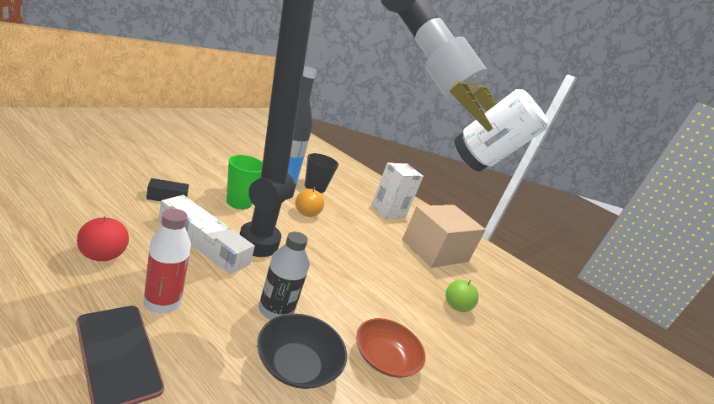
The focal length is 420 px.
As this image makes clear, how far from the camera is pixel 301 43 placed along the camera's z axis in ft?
2.036

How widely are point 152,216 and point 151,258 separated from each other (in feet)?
0.823

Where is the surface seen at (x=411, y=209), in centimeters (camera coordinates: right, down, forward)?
(15.1, 2.0, 116.1)

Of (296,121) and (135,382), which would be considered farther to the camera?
(296,121)

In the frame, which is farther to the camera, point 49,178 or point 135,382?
point 49,178

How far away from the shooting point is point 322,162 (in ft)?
3.594

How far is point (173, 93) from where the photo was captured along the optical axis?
4.082 ft

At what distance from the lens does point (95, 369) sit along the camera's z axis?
477mm

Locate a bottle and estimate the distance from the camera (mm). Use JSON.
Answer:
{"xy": [167, 263], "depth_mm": 546}

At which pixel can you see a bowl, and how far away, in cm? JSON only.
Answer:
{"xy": [390, 348], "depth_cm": 65.9}

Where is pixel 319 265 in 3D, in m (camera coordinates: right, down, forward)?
(-0.072, 0.122, 0.798)

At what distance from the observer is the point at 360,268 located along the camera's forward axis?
834mm

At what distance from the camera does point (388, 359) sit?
636mm

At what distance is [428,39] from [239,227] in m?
0.495

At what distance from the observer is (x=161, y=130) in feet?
3.618

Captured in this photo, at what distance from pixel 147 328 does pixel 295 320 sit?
0.646 feet

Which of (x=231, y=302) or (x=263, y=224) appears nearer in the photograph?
(x=231, y=302)

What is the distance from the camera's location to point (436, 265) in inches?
36.35

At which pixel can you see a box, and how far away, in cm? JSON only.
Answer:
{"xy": [443, 235], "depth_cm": 88.7}

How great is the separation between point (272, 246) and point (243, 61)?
850mm
